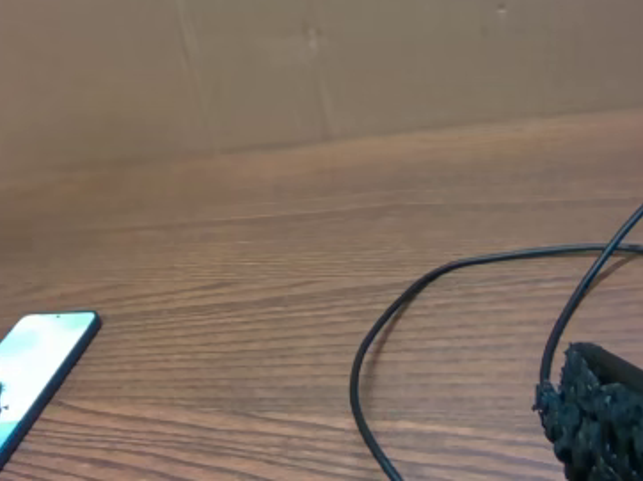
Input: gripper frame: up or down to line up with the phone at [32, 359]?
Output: Go down.
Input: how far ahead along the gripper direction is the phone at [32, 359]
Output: Around 24.1 cm to go.
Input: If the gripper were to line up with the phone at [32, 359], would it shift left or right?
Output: The phone at [32, 359]? left.
